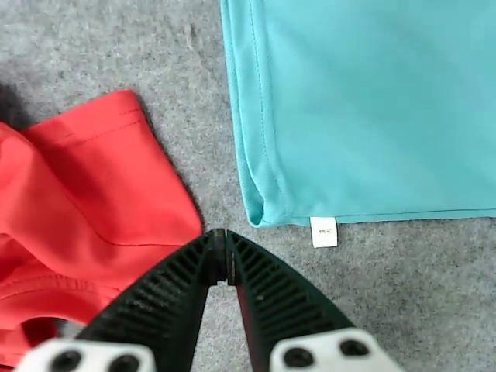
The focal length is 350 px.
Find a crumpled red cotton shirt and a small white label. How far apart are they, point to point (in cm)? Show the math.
Crumpled red cotton shirt: at (84, 201), depth: about 20.3 cm
Small white label: at (322, 232), depth: about 21.1 cm
Offset across the image: about 14.0 cm
Depth offset = 21.1 - 20.3 = 0.8 cm
Straight-line distance = sqrt(offset across the image^2 + depth offset^2) = sqrt(14.0^2 + 0.8^2) = 14.0 cm
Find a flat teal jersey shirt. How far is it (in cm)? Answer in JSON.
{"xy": [372, 108], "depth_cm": 20.0}
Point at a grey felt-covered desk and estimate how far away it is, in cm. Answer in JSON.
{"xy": [93, 46], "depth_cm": 19.6}
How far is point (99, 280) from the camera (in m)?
0.181
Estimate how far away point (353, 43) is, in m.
0.195
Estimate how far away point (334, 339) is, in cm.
7.7
